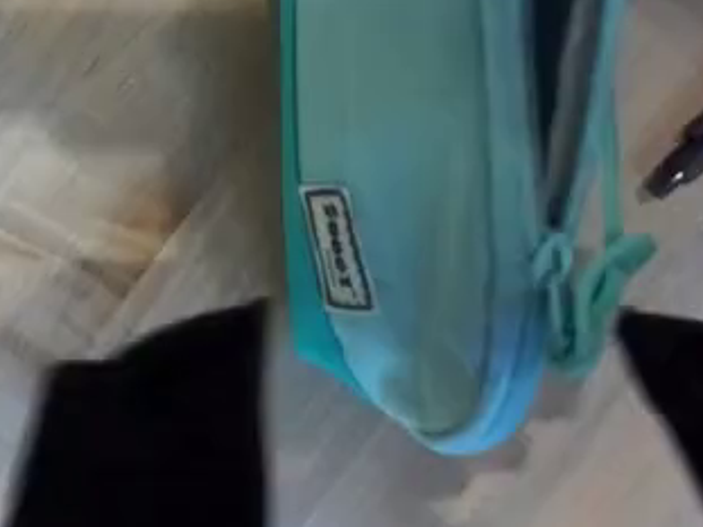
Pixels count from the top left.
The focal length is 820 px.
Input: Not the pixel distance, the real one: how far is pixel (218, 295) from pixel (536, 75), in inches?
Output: 4.6
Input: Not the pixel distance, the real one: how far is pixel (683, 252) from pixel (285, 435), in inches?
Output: 5.9
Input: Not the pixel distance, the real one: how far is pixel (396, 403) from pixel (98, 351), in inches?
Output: 3.7
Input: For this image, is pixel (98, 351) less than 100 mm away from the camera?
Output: no
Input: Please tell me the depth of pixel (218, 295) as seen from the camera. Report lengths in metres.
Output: 0.254
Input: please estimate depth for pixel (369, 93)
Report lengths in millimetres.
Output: 207
